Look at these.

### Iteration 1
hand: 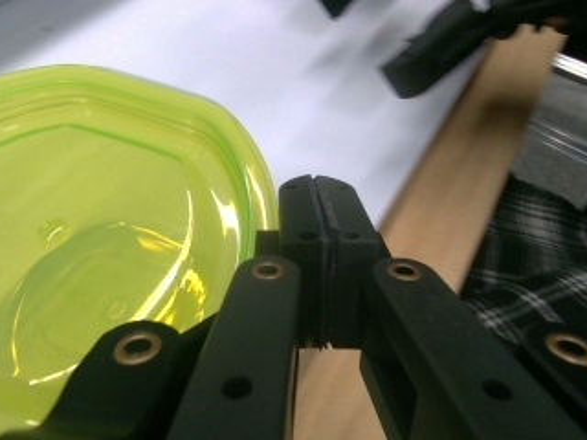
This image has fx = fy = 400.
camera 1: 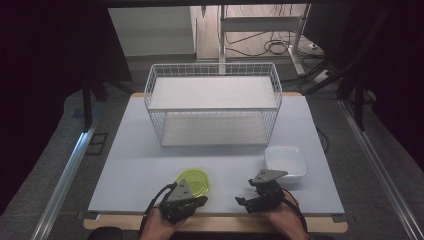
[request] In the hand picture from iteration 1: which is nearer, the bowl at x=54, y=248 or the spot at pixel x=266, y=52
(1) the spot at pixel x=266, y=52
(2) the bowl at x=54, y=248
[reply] 2

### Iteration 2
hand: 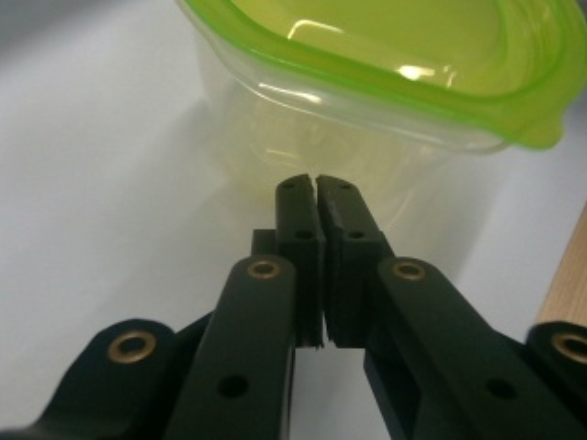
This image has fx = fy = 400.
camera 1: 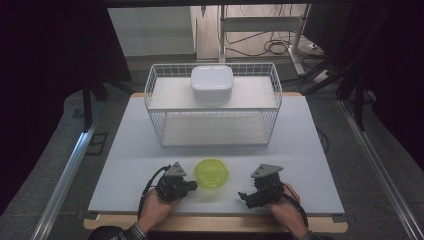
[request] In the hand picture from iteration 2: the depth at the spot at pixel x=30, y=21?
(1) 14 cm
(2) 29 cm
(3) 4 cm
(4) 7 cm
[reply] 1
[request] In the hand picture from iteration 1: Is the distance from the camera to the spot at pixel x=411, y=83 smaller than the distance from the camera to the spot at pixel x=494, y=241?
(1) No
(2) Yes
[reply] 2
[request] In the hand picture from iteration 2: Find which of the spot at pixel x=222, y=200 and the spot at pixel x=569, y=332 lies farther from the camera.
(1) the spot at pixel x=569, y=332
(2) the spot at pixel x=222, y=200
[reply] 2
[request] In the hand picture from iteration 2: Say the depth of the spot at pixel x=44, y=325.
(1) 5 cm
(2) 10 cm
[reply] 2
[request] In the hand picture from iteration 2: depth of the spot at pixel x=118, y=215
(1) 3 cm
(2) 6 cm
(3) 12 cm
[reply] 3
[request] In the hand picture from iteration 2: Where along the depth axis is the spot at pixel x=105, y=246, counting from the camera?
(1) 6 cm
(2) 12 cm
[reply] 2
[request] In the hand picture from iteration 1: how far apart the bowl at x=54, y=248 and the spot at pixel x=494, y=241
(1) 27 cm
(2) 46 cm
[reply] 1
